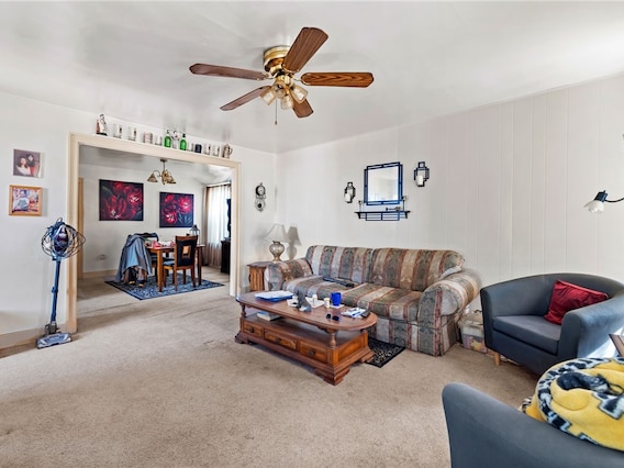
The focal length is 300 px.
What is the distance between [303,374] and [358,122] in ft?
9.54

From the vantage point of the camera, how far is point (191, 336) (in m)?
3.12

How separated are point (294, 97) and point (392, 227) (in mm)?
2356

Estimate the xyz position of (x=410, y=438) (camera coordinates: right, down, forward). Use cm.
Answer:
(54, 114, 170)

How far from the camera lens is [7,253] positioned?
110 inches

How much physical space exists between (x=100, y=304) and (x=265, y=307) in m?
3.04

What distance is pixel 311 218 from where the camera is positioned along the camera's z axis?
495 centimetres

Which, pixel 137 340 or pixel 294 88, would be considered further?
pixel 137 340

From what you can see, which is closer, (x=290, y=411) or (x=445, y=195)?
(x=290, y=411)

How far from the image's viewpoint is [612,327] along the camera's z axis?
6.50 feet

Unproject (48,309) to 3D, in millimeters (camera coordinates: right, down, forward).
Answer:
(-2781, 794, 3039)

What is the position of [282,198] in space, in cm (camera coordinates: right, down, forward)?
(-53, -64, 535)

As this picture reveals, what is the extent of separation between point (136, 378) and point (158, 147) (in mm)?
2783

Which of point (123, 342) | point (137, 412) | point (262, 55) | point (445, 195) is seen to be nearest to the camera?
point (137, 412)

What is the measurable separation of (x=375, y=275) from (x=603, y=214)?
2.15 metres

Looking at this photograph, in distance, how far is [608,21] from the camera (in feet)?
6.38

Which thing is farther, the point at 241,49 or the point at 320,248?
the point at 320,248

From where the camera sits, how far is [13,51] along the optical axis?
209 centimetres

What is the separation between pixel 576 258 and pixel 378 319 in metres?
1.84

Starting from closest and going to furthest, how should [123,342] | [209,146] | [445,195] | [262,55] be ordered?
1. [262,55]
2. [123,342]
3. [445,195]
4. [209,146]

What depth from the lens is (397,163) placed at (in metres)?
3.98

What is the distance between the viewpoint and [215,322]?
11.8ft

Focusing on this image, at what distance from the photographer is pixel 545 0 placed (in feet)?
5.68
